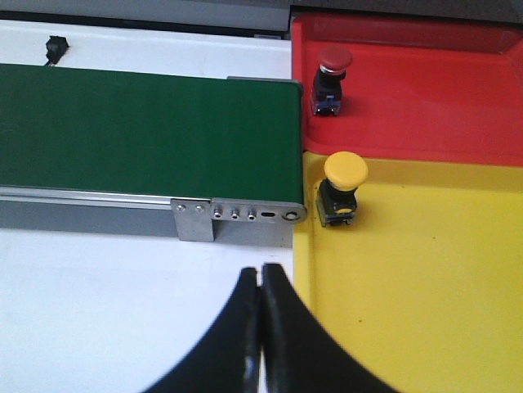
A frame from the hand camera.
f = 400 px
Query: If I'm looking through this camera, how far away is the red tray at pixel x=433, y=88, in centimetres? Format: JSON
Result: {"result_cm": 52.3}
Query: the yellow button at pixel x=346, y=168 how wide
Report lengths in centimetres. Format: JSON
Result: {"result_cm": 3.6}
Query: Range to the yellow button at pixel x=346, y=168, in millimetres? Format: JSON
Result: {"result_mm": 346}
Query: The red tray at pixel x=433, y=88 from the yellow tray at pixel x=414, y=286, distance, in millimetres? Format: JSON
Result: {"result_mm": 283}
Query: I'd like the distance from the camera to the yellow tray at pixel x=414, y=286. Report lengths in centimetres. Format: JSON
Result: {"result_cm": 36.3}
